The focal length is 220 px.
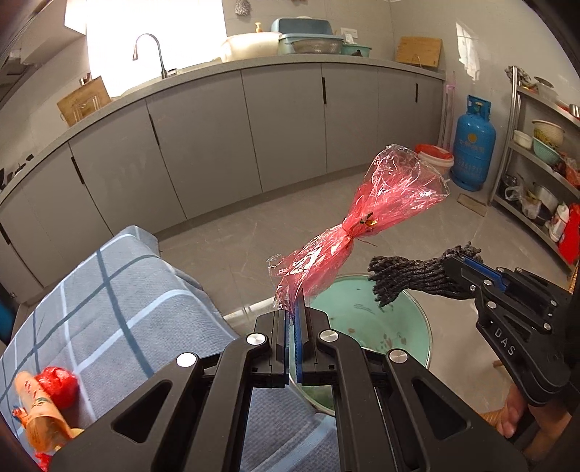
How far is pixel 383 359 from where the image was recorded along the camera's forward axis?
0.067 metres

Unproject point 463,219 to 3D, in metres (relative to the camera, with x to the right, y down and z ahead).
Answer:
(0.999, -0.105, 0.982)

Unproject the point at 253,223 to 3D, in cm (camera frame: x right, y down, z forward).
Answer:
(-17.3, -7.7, 113.0)

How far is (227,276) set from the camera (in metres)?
0.891

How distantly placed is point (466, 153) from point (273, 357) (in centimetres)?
164.9

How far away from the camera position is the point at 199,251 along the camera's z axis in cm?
101.7

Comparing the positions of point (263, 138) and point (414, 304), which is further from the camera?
point (263, 138)

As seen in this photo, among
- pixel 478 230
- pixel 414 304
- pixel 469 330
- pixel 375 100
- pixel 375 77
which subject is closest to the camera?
pixel 414 304

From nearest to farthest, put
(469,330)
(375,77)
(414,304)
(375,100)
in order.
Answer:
1. (414,304)
2. (469,330)
3. (375,77)
4. (375,100)

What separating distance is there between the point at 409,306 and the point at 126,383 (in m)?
0.386

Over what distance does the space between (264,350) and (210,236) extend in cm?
108.4

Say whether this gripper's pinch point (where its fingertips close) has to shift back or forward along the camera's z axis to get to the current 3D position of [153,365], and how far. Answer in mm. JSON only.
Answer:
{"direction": "forward", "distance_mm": 31}

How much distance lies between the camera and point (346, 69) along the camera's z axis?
90.6 centimetres

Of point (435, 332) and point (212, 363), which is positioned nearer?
point (212, 363)

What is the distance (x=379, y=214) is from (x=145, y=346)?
241mm

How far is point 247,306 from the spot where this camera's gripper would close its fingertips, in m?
0.694

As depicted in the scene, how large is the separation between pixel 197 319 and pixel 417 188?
22.2cm

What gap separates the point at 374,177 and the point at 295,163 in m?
1.104

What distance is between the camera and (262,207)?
1.219 meters

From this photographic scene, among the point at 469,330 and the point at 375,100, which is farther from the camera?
the point at 375,100

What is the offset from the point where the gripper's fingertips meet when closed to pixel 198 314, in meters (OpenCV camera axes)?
(-0.094, 0.046, 0.084)

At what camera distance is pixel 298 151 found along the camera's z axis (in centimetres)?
111.8

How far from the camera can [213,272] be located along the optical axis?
91.4cm

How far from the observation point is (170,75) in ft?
3.034

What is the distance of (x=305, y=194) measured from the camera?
4.178 ft

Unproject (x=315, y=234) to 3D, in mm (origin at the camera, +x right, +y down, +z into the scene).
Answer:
(128, -18, 1024)

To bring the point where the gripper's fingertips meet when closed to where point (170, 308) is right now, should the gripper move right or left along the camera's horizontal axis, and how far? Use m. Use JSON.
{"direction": "left", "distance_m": 0.128}
